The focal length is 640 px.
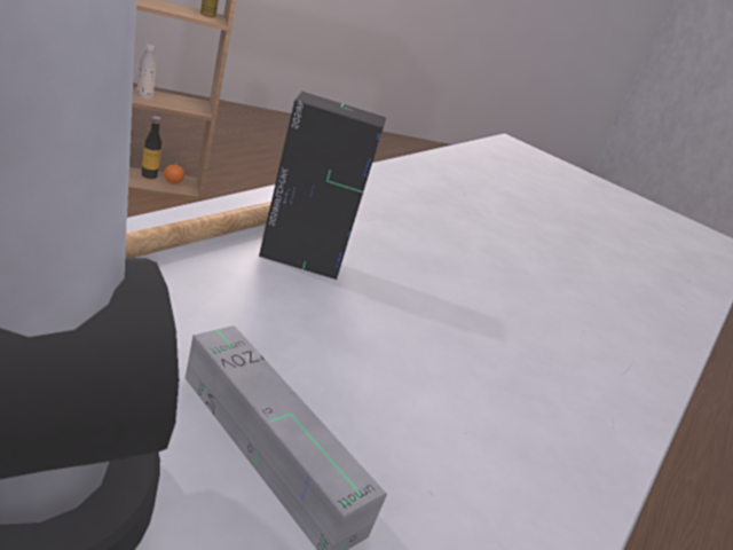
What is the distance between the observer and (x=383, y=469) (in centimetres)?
47.8

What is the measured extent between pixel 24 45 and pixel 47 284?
3.84 inches

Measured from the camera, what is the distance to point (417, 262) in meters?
0.782

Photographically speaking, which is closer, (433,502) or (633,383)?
(433,502)

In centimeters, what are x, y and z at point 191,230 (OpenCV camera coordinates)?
(-17.8, -4.5, 65.4)

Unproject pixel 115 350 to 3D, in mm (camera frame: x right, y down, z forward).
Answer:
(-116, 35, 296)

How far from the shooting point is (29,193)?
26.0 centimetres

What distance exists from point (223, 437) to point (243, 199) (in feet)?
1.305

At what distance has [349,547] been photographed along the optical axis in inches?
16.09

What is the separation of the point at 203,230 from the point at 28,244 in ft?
1.316

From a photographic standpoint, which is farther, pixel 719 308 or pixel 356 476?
pixel 719 308

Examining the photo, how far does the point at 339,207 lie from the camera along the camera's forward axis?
25.67 inches

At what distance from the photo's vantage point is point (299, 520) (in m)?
0.412

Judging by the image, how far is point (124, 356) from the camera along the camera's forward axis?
0.977 feet

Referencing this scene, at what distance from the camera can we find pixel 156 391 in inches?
12.04

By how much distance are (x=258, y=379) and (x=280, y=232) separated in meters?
0.247

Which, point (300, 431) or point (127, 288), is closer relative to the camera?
point (127, 288)
